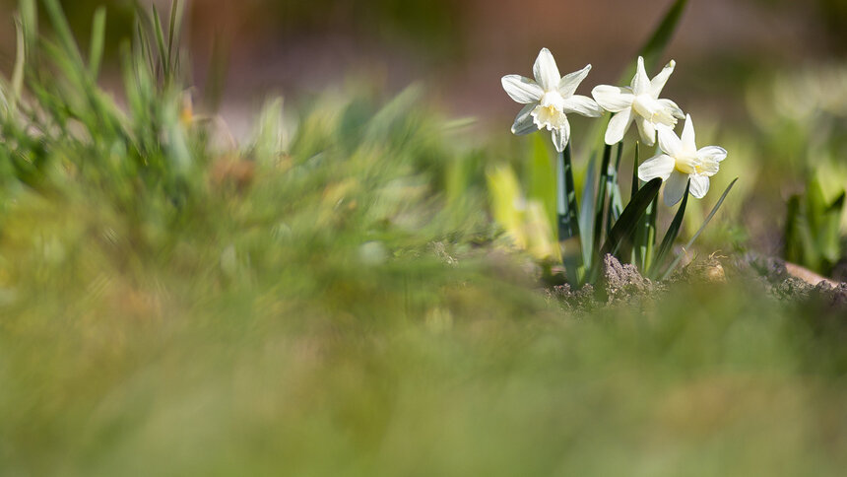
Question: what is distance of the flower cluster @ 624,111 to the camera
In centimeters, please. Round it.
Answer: Approximately 45 centimeters.

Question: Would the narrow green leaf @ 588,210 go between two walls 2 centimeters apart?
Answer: yes

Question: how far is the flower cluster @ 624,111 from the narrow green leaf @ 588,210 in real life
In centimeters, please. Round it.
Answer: It comes to 8 centimeters.

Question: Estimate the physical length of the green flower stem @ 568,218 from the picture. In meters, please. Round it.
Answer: It measures roughly 0.06 meters.

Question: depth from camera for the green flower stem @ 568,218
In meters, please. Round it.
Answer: Roughly 0.50 meters.

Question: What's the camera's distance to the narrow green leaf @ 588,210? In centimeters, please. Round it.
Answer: I'd estimate 51 centimeters.

